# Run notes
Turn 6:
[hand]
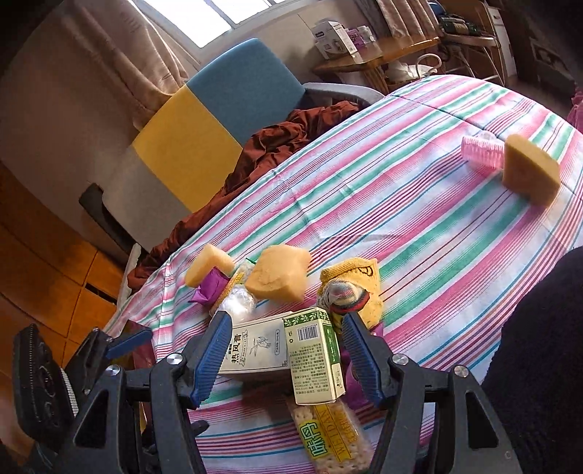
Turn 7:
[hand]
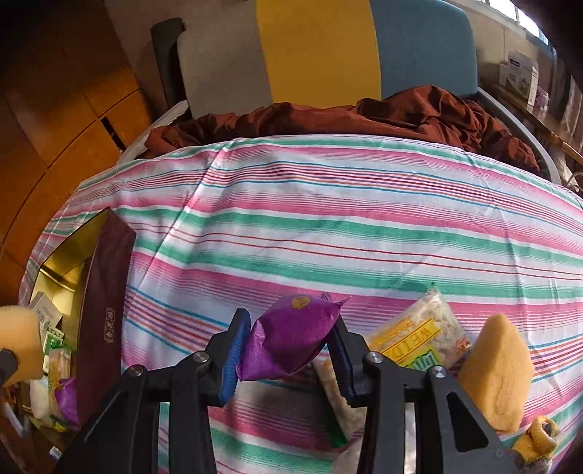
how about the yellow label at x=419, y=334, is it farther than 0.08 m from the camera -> yes
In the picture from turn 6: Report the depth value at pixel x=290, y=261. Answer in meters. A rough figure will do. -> 0.25 m
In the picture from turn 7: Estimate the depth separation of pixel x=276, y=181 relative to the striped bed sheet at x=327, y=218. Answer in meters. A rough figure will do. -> 0.04 m
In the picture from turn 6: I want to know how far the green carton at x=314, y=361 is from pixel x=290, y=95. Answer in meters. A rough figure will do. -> 0.97 m
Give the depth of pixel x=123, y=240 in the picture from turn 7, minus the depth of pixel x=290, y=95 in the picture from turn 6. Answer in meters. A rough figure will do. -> -0.56 m
